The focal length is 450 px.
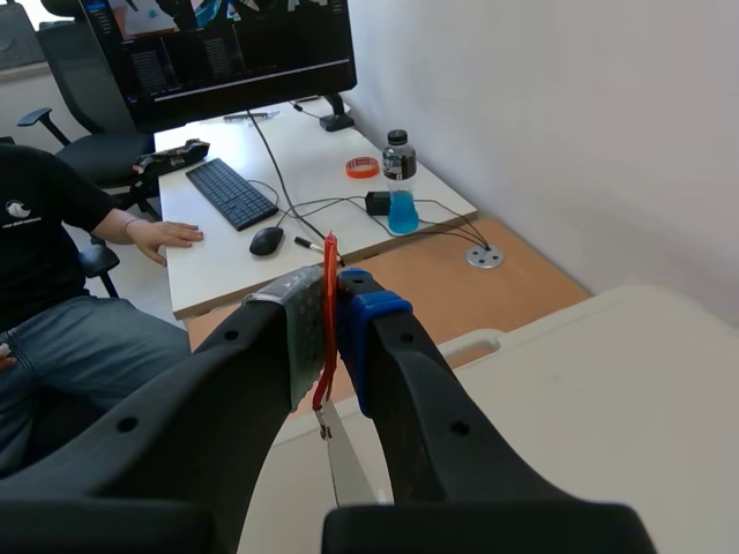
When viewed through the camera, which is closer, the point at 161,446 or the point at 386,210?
the point at 161,446

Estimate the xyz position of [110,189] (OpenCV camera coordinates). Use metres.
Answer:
(-1.386, -0.439, 2.333)

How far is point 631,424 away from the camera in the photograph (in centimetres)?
40.6

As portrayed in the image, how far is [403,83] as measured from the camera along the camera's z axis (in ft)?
3.983

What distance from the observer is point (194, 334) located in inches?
33.22

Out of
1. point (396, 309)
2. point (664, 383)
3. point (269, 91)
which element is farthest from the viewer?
point (269, 91)

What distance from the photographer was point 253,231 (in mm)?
1067

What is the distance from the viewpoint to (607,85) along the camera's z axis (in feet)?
2.171

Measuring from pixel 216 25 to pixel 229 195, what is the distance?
16.19 inches

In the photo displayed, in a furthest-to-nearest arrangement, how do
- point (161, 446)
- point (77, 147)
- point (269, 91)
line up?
point (77, 147), point (269, 91), point (161, 446)

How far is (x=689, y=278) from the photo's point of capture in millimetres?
649

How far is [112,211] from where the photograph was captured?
3.952 feet

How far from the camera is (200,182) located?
49.71 inches

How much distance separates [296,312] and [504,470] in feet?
0.203

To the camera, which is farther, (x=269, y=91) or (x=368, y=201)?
(x=269, y=91)

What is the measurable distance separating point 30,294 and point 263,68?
802mm

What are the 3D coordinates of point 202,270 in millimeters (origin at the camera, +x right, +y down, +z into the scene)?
(-374, -7, 972)

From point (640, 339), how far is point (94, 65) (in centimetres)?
283.5

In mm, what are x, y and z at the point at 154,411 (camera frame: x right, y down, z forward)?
(-33, 20, 66)

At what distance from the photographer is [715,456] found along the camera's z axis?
1.239 ft

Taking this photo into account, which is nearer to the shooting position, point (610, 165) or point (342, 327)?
point (342, 327)

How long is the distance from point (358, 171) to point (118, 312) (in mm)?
709

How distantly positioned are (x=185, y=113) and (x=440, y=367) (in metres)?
1.282
